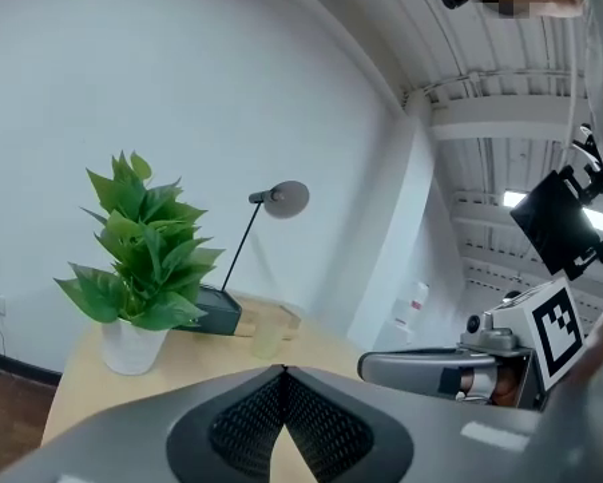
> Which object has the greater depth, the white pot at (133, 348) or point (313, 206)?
point (313, 206)
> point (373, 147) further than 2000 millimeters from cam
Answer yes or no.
no
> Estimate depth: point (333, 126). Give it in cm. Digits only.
118.7
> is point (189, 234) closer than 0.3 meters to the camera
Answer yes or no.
yes
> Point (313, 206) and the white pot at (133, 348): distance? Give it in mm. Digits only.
1087
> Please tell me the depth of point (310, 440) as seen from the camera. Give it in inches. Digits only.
2.7
